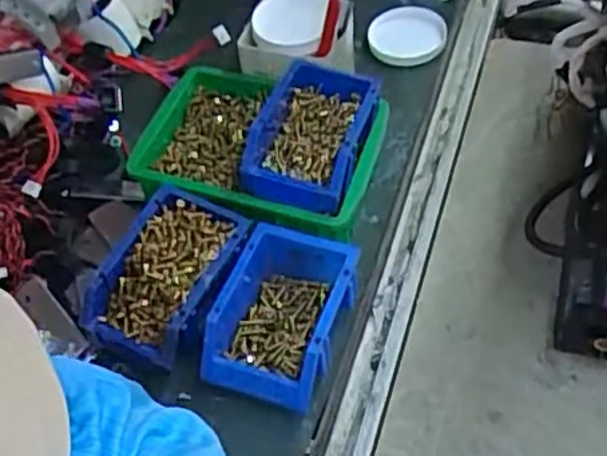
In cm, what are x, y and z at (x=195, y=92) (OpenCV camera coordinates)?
(-12.6, -15.9, 90.7)

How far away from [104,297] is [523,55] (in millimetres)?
660

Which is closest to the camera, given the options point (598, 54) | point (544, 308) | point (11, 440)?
point (11, 440)

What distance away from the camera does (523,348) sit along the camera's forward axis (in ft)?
2.44

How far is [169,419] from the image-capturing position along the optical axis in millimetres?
344

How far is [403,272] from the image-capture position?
2.723 ft

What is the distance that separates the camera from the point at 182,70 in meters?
0.96

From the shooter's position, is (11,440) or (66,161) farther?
(66,161)

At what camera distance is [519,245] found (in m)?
0.82

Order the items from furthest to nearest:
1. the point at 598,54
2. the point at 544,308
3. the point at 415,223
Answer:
the point at 415,223, the point at 544,308, the point at 598,54

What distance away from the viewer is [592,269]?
0.76m

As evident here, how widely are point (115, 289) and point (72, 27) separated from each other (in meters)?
0.37

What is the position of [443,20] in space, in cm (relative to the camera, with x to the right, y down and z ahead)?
(19.3, -28.6, 105.7)

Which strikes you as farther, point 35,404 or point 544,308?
point 544,308

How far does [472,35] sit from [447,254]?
391 millimetres

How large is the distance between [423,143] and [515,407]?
0.37 m

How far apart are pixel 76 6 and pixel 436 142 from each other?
45.5 cm

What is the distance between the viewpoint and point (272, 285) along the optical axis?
0.78 meters

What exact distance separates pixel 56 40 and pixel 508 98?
1.850 ft

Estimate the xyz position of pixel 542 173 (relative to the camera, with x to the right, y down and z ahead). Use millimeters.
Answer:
(278, -64, 884)

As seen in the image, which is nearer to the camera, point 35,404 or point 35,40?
point 35,404

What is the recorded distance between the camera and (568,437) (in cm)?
68.2

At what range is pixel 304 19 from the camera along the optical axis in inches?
35.94
